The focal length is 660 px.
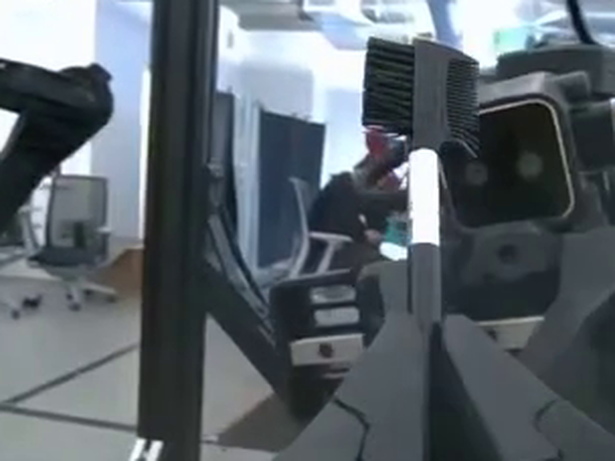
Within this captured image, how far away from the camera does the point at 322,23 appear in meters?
4.983

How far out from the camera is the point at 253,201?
5.122m

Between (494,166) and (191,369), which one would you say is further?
(191,369)

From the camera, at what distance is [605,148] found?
230mm

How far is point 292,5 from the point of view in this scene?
5.011 metres

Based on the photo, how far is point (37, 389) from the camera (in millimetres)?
3231

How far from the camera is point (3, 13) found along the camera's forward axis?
481.2 centimetres

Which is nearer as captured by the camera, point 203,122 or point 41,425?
point 203,122

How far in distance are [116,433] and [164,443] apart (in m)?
2.494

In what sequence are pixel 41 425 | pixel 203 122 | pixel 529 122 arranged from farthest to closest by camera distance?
pixel 41 425 > pixel 203 122 > pixel 529 122

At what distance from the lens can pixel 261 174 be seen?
5.109 m

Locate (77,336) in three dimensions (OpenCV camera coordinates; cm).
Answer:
(-139.2, 65.2, 413.4)

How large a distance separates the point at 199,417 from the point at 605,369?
340 mm

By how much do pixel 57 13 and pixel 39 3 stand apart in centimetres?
14.5

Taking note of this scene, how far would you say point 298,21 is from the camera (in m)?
5.006

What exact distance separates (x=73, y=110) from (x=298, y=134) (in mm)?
4525

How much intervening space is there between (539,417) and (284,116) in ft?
16.645

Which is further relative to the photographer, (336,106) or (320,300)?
(336,106)

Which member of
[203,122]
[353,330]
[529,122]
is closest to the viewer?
[529,122]

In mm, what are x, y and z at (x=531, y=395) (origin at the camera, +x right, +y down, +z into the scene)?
(26, 19, 74)

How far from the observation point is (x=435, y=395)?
0.285 feet

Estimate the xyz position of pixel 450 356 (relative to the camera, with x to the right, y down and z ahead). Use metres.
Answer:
(0.019, 0.017, 0.087)

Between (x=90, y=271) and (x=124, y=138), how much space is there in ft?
3.301
